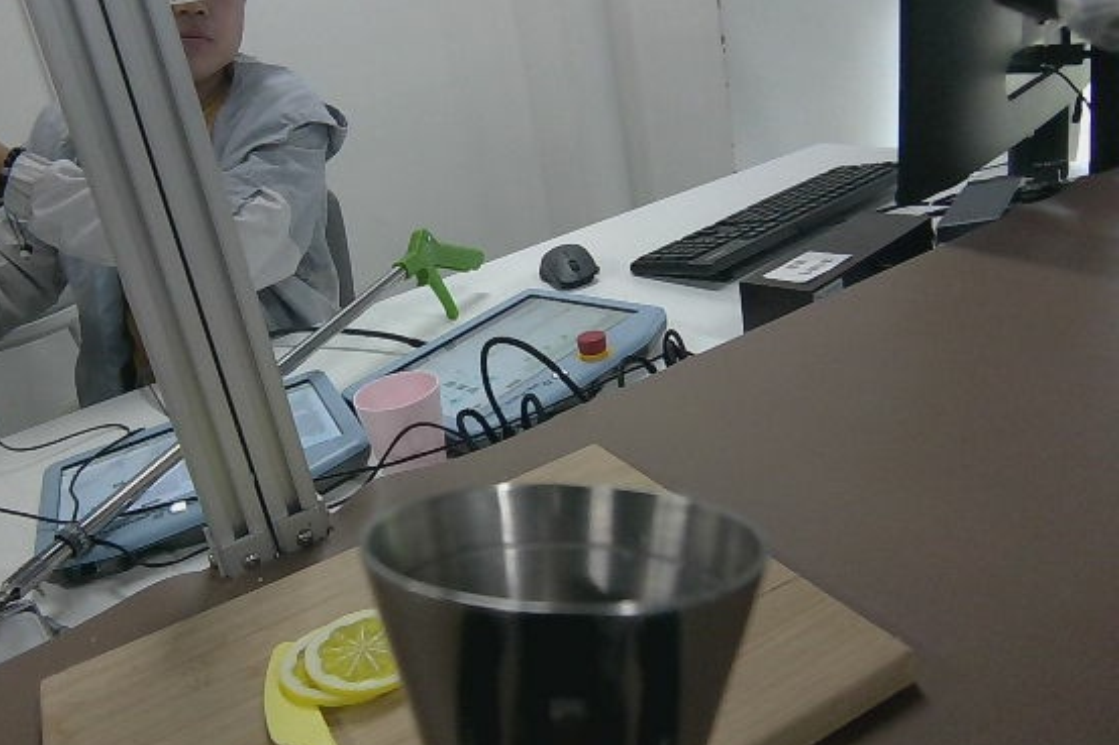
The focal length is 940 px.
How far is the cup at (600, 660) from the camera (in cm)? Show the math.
Real size ≈ 4.6 cm
Edge pixels: (398, 660), (732, 660)
Size in the image = 732 - 398 = 334 px
Depth = focal length * real size / size in the image = 940 * 4.6 / 334 = 12.9 cm
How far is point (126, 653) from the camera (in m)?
0.473
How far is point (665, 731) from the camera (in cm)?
12.6
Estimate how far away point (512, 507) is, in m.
0.168
